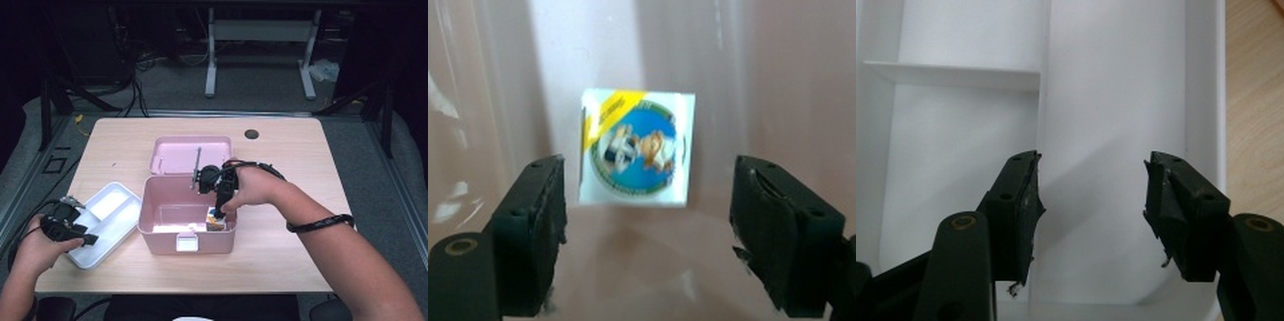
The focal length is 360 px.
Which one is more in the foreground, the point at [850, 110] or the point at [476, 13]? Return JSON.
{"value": "point at [476, 13]"}

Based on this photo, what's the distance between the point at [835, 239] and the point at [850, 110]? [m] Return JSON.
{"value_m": 0.172}

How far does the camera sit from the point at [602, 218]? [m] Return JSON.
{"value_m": 0.214}

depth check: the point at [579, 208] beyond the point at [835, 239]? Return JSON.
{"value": true}

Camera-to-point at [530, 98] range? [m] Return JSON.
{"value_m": 0.197}

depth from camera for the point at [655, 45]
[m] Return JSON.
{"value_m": 0.200}

